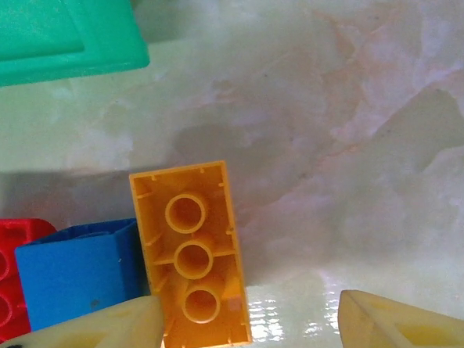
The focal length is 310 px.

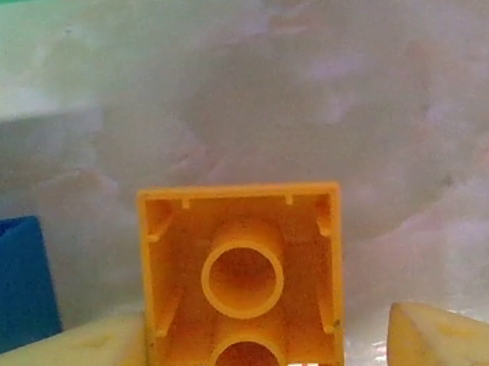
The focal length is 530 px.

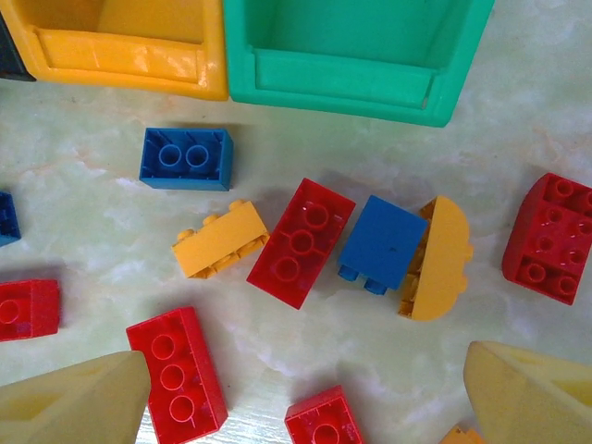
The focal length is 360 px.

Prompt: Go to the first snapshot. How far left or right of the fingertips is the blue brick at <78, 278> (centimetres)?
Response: 5.3 to the left

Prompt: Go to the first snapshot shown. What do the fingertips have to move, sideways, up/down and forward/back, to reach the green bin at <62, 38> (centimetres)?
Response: 5.2 to the left, 7.5 up and 2.3 forward

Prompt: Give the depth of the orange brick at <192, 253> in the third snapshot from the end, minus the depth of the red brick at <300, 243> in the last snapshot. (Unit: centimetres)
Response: -8.7

